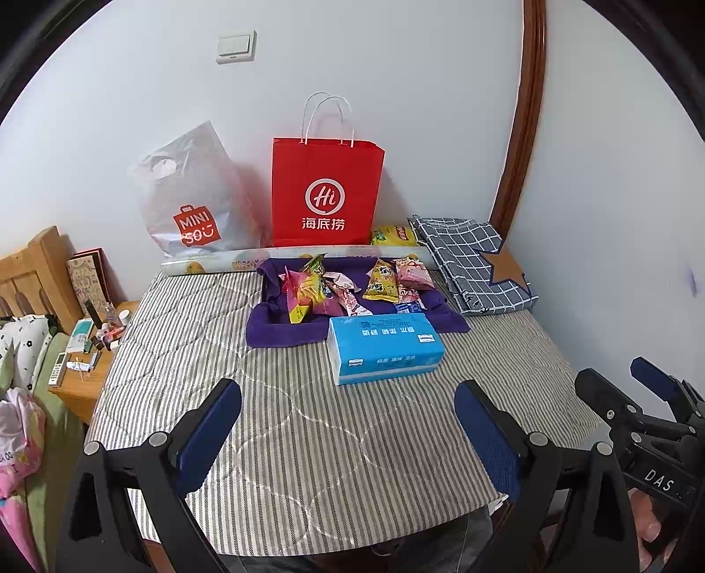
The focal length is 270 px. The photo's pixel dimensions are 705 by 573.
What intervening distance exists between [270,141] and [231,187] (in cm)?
16.5

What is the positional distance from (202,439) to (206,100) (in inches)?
26.81

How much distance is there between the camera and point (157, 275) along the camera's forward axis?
0.52m

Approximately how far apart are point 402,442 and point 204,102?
0.76m

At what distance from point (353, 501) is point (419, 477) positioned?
0.09 metres

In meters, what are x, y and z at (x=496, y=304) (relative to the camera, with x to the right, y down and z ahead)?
(0.323, -0.004, 0.529)

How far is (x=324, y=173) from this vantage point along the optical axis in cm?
50.9

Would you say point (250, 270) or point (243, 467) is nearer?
point (243, 467)

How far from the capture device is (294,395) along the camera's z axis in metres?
0.35

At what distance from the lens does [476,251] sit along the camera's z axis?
65.1 centimetres

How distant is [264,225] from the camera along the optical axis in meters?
0.65

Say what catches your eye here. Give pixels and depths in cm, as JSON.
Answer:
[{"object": "blue tissue pack", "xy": [386, 348], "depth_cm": 35.4}]

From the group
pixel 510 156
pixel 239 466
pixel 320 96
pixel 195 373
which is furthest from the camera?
pixel 510 156

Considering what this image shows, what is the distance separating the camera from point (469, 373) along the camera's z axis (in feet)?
1.34

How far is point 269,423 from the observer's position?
0.31m

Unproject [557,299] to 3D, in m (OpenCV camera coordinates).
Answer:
(0.574, -0.020, 0.582)

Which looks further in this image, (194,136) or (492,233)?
(492,233)

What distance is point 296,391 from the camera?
352mm
